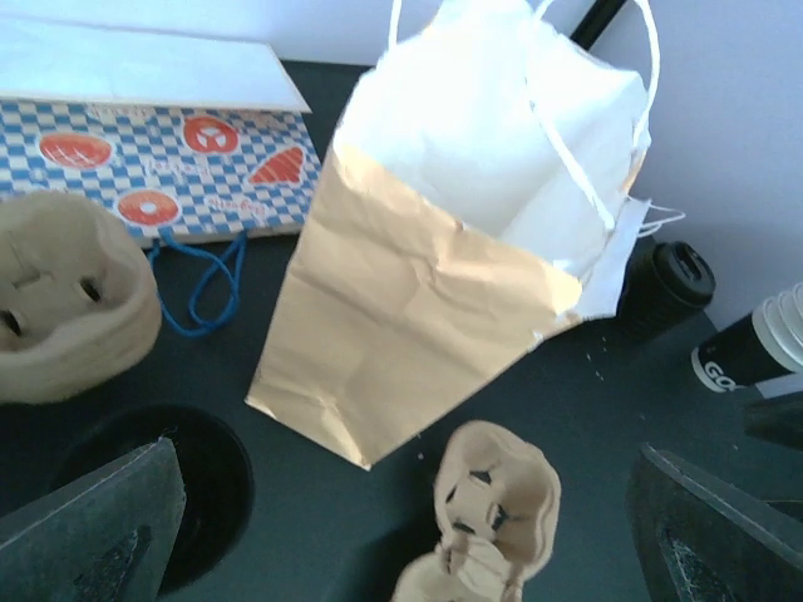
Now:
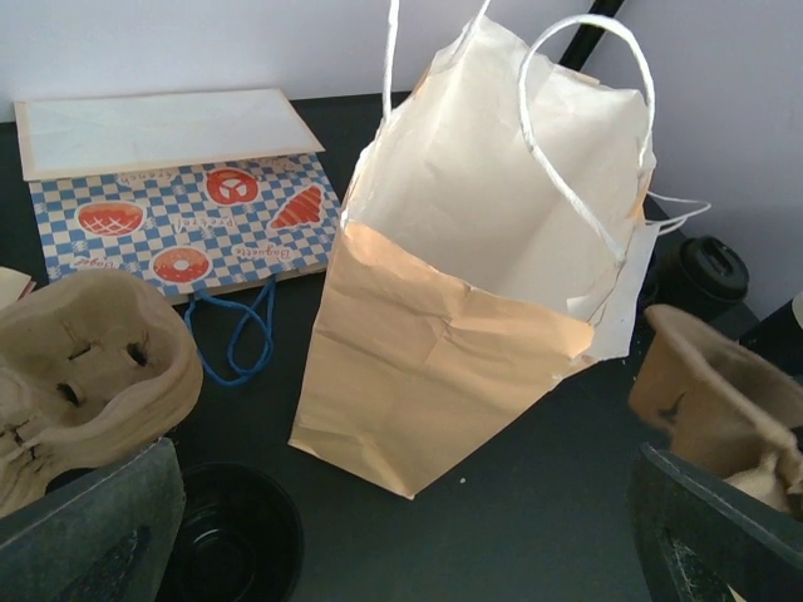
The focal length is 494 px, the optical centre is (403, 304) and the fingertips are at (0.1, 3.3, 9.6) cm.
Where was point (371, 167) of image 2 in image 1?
[369, 95]
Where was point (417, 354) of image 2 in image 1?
[396, 302]
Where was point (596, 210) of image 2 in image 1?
[591, 178]
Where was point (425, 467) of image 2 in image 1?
[386, 434]
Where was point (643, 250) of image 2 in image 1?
[632, 223]
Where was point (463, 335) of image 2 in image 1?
[447, 282]
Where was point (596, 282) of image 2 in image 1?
[584, 249]
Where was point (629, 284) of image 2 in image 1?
[617, 251]
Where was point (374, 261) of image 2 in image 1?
[365, 189]
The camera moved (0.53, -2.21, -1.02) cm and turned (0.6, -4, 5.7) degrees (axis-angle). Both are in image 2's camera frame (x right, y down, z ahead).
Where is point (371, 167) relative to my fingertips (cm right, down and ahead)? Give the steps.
Match in image 1: (369, 95)
Lens distortion: small
Without the rotation = (369, 95) rotated by (-0.6, 4, -5.7) degrees = (383, 105)
Disparity in y = 105 - 167 = -62 px
Pixels from centre = 105 - 304 = -199 px
Depth = (focal length × move down - pixels from centre × move ahead) / disparity = (494 × (-2.21) - (-199) × (-1.02)) / (-62) = (-1091.74 - 202.98) / (-62) = -1294.72 / (-62) = 20.9 cm
Right of the camera = (x - centre x) × depth / focal length = (371 - 403) × 20.9 / 494 = -1.4 cm
Down from the camera = (y - centre y) × depth / focal length = (167 - 304) × 20.9 / 494 = -5.8 cm
Offset = (right, down, depth) - fingertips = (-1.4, -5.8, 20.9) - (0.1, 3.3, 9.6) = (-1.5, -9.1, 11.3) cm
If I closed now, would that point be between the fingertips? no
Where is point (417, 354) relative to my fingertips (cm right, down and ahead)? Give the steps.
Match in image 1: (396, 302)
Lens distortion: small
Without the rotation = (396, 302) rotated by (-0.6, 4, -5.7) degrees = (431, 306)
Disparity in y = 306 - 354 = -48 px
Pixels from centre = 306 - 304 = 2 px
Depth = (focal length × move down - pixels from centre × move ahead) / disparity = (494 × (-2.21) - 2 × (-1.02)) / (-48) = (-1091.74 - (-2.04)) / (-48) = -1089.7 / (-48) = 22.7 cm
Right of the camera = (x - centre x) × depth / focal length = (417 - 403) × 22.7 / 494 = 0.6 cm
Down from the camera = (y - centre y) × depth / focal length = (354 - 304) × 22.7 / 494 = 2.3 cm
Offset = (right, down, depth) - fingertips = (0.6, 2.3, 22.7) - (0.1, 3.3, 9.6) = (0.5, -1.0, 13.1) cm
If I closed now, would that point be between the fingertips? no
